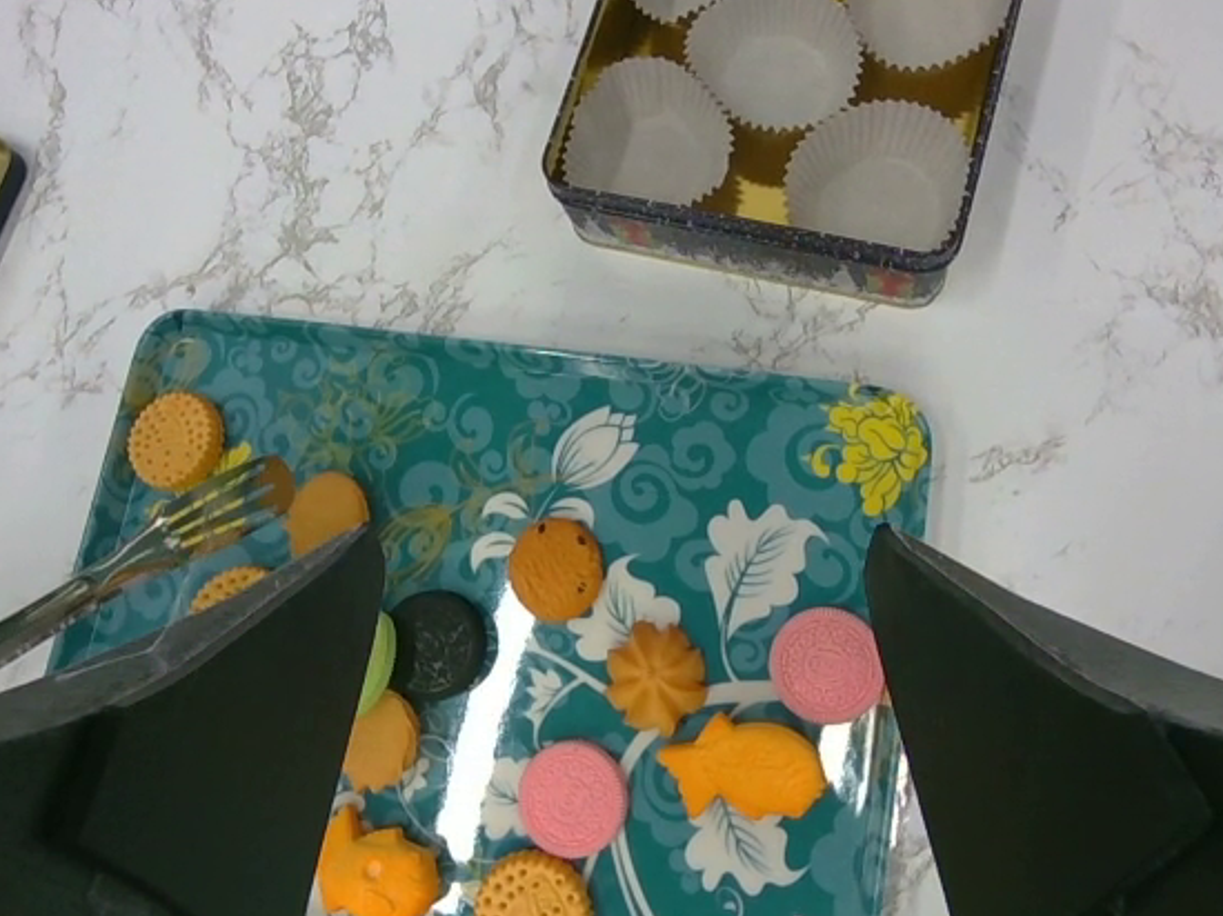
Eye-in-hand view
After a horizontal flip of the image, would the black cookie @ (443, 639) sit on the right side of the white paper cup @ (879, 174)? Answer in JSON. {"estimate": "yes"}
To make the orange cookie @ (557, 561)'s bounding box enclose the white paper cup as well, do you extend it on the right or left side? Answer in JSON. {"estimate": "right"}
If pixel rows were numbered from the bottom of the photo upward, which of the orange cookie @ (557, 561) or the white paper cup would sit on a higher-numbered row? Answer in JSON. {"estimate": "the white paper cup"}
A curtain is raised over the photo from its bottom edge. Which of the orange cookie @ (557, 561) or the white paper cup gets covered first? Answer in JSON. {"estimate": "the orange cookie"}
